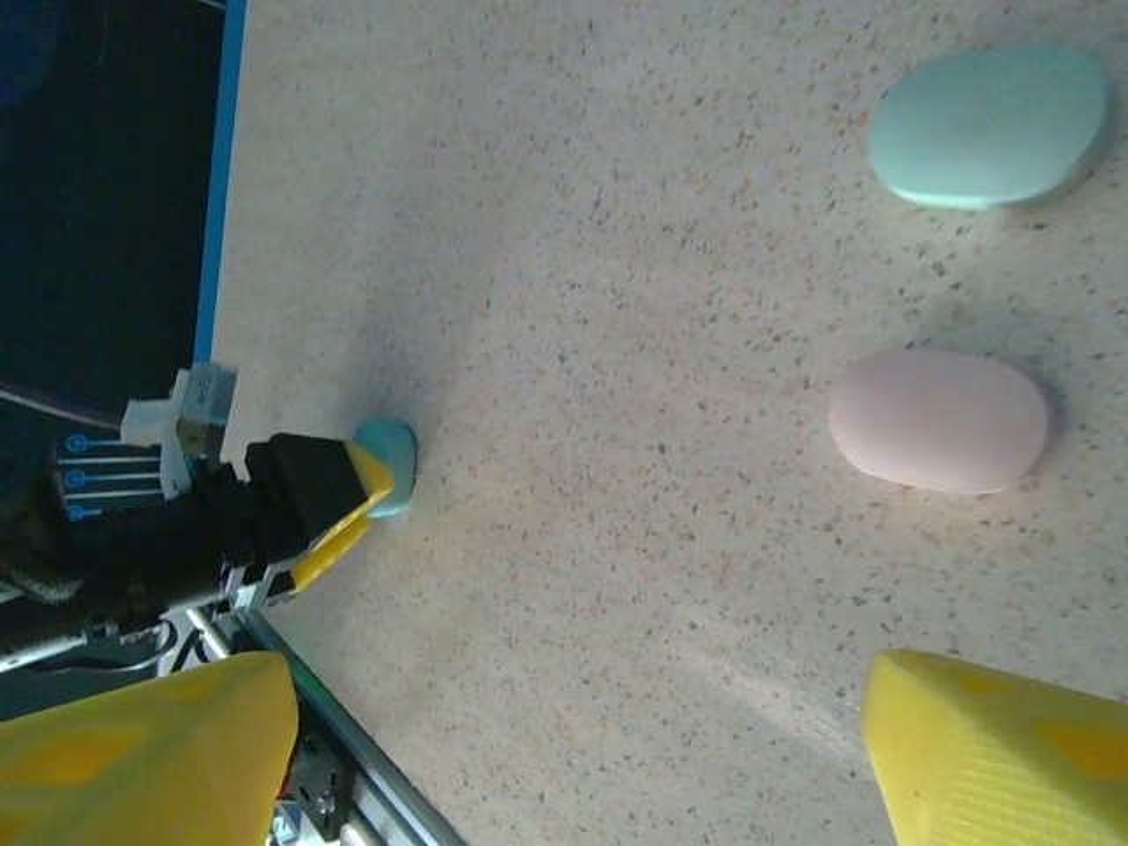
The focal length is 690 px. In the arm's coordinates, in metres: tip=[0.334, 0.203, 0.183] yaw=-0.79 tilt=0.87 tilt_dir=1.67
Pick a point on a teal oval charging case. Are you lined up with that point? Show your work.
Teal oval charging case: pixel (996, 127)
Spot straight below the gripper: (941, 551)
Error right in the image ≈ 0.026 m
Error up in the image ≈ 0.120 m
Image right, in the arm's axes = (cos(yaw), sin(yaw)) = (cos(-0.79), sin(-0.79)) = (0.704, -0.710)
Image up, in the arm's axes = (-sin(yaw), cos(yaw)) = (0.710, 0.704)
Move = error right × image right + error up × image up = 0.026 × (0.704, -0.710) + 0.120 × (0.710, 0.704) = (0.104, 0.066) m
New position = tip + move = (0.334, 0.203) + (0.104, 0.066) = (0.438, 0.269) m
Distance to move = √(0.104² + 0.066²) = 0.123 m
Lined up (within 0.02 m)? 0.123 ≥ 0.02, so no
